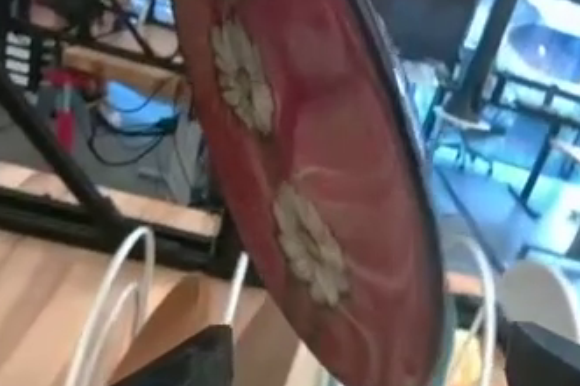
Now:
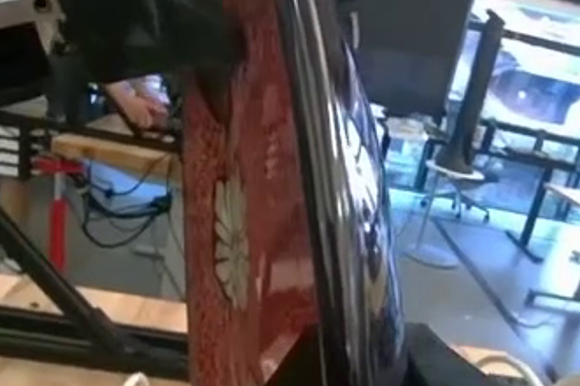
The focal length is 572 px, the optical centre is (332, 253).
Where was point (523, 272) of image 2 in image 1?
[519, 226]
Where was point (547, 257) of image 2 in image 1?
[545, 213]
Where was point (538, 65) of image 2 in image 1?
[560, 20]
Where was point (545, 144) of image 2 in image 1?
[556, 101]
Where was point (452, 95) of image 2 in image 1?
[468, 43]
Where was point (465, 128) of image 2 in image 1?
[476, 77]
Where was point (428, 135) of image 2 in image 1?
[439, 82]
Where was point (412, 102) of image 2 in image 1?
[427, 46]
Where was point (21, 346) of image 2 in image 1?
[37, 226]
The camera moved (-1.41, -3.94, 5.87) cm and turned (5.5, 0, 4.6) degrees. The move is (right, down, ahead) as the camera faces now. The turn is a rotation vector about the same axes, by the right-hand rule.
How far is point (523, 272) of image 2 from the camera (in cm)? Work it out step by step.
Same point in image 1: (519, 226)
Lens distortion: small
With the camera's turn undone = (519, 226) rotated by (-5.5, 0, -4.6) degrees = (518, 266)
Parallax in y = 266 - 272 = -6 px, too small to triangulate
Estimated depth ≈ 390.9 cm
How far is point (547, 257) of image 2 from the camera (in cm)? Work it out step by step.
Same point in image 1: (545, 213)
Lens distortion: small
With the camera's turn undone = (545, 213) rotated by (-5.5, 0, -4.6) degrees = (543, 251)
Parallax in y = 251 - 257 = -6 px, too small to triangulate
Estimated depth ≈ 427.9 cm
